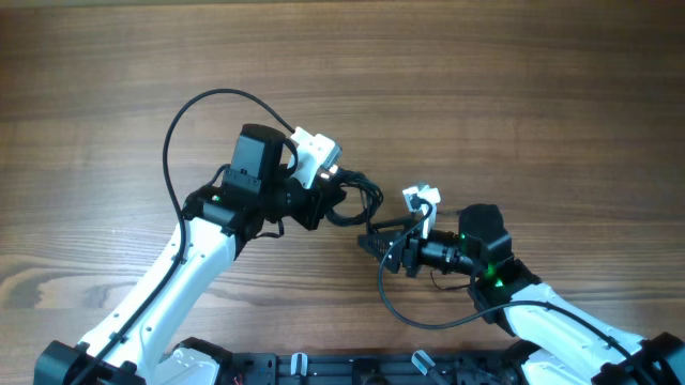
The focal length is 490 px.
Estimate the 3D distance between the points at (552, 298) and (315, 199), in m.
0.33
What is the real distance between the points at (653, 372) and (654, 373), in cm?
0.2
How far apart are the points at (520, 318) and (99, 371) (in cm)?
46.9
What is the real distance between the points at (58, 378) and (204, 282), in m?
0.16
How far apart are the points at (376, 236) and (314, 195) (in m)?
0.12
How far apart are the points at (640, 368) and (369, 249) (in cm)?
38.3
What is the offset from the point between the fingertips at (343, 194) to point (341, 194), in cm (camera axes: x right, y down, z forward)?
-0.2, 0.0, -1.3
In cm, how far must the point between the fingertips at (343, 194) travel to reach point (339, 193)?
2.0
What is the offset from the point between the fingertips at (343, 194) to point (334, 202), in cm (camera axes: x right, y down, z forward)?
-1.3, 1.3, -1.9
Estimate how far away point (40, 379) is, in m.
0.41
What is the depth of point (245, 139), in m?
0.59
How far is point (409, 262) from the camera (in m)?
0.74
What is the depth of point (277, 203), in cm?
65.9
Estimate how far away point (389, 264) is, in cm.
73.2
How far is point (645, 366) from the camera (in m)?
0.47
